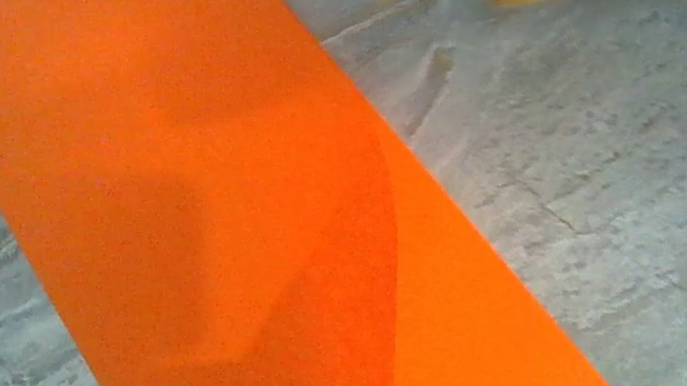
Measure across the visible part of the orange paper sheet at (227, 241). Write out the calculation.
Real span ≈ 9.7 cm
Edges: (87, 360), (377, 114)
Span in the image = √((377 - 87)² + (360 - 114)²) = 380 px
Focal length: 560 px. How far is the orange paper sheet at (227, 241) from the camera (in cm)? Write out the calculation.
Depth = focal length × real span / span in the image = 560 × 9.7 / 380 = 14.3 cm
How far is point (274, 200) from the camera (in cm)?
13.9
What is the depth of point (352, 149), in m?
0.14
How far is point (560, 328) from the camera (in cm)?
12.4
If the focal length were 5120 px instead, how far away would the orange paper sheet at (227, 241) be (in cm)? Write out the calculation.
Depth = focal length × real span / span in the image = 5120 × 9.7 / 380 = 130.7 cm
